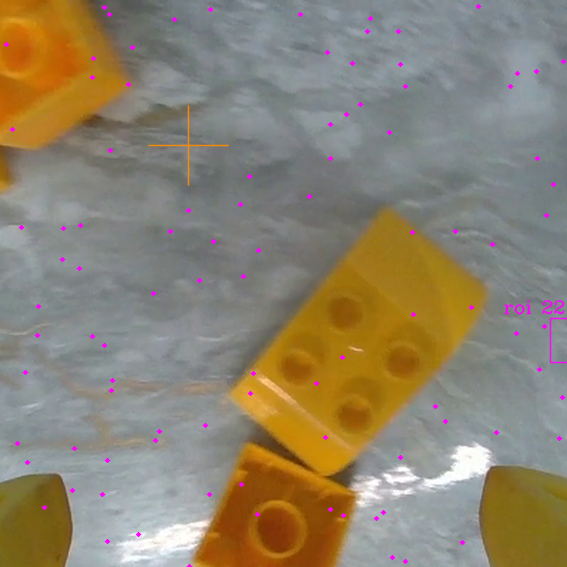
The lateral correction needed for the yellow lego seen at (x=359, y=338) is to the right.
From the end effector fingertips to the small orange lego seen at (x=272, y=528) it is 5 cm.
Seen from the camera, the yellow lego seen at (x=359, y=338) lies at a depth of 12 cm.
